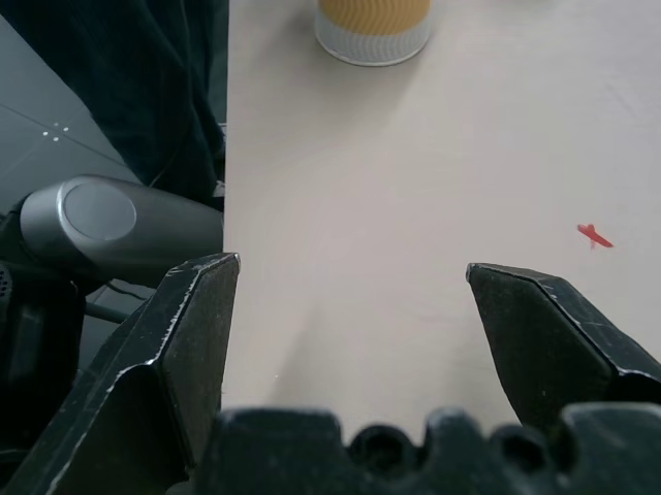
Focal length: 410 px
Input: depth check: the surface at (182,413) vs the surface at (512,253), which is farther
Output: The surface at (512,253)
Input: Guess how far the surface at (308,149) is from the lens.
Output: 21.2 centimeters
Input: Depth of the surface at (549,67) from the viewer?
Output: 24.1 centimeters
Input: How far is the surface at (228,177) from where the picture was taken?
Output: 20.4 centimeters
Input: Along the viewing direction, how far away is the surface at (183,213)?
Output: 38.9 centimeters
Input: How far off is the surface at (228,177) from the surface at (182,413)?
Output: 15.7 centimeters
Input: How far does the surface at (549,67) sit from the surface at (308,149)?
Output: 15.6 centimeters
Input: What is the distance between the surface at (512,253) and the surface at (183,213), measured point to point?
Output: 30.3 centimeters
